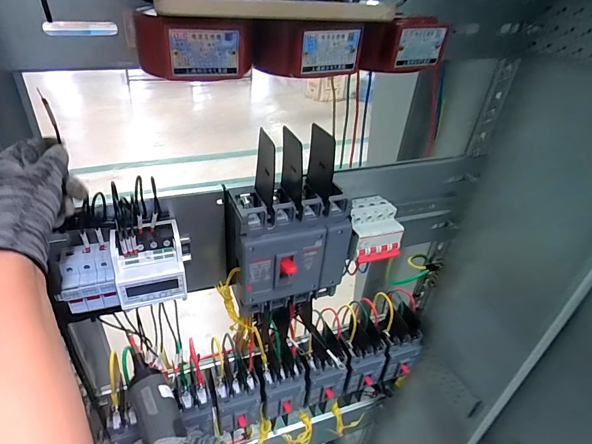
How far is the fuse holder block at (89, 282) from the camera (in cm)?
40.3
